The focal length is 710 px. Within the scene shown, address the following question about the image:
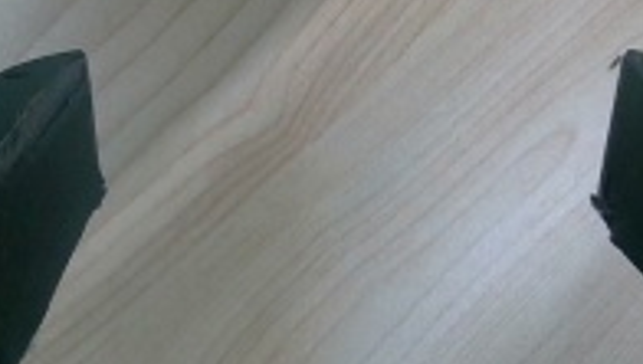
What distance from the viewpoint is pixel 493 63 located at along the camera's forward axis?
0.639 feet

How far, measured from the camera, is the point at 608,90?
19.9 cm

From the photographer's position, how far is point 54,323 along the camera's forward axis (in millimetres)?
175

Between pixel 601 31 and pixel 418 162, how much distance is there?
0.218 ft

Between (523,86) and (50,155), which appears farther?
(523,86)

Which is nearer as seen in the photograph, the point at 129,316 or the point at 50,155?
the point at 50,155

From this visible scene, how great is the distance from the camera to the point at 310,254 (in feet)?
0.605

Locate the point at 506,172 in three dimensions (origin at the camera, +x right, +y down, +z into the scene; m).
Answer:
(0.050, -0.003, 0.193)

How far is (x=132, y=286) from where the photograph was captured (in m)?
0.178

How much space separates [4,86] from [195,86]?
9.3 centimetres

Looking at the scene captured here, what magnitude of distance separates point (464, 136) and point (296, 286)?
0.060 meters

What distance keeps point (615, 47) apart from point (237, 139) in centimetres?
10.9

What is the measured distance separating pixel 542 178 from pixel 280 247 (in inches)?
2.88

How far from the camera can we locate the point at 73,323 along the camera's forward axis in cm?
17.5

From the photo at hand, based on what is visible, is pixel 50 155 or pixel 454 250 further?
pixel 454 250

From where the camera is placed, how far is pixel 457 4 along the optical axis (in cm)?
19.5

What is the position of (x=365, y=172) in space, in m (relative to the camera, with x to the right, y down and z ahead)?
(0.012, -0.003, 0.188)

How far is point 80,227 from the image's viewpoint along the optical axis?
0.100 metres

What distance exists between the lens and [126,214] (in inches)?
7.05

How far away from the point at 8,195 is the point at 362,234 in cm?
11.8

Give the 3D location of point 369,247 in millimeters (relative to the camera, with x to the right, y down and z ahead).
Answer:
(12, 17, 186)
